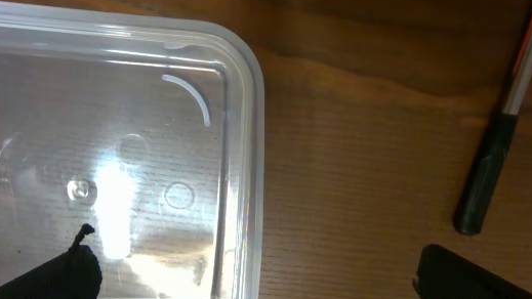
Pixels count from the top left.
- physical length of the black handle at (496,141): 8.1 cm
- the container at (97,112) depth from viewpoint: 19.5 cm
